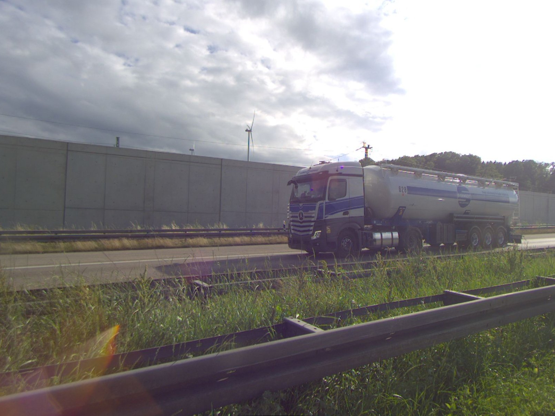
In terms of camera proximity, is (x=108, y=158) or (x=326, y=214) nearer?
(x=326, y=214)

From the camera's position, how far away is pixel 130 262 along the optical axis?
35.4 ft

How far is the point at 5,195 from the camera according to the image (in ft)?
63.3

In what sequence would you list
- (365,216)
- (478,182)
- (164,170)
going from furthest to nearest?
(164,170), (478,182), (365,216)

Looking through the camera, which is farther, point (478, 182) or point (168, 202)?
point (168, 202)

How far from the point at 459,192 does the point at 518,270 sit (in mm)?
13946

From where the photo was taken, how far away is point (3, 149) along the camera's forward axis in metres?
19.2

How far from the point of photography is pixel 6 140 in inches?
761

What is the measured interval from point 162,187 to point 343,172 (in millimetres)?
14330

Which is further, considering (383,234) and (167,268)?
(383,234)

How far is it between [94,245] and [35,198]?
733 cm

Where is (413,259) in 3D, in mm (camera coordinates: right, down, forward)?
(2397, 867, 5992)

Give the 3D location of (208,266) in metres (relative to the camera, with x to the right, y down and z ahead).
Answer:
(-1.99, 1.63, 9.85)

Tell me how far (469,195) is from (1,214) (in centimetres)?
2560

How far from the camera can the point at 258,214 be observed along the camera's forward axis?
2758 cm

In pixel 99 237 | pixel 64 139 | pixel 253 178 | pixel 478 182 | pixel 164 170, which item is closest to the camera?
pixel 99 237

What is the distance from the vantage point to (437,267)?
5367 mm

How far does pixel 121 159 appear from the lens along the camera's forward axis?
22403mm

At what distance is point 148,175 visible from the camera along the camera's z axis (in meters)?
23.3

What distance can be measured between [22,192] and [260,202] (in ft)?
51.1

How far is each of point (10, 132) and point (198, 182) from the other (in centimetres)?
1119

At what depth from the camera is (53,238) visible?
15.4 m

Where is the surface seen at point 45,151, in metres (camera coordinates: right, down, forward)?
(-13.71, -3.21, 20.26)
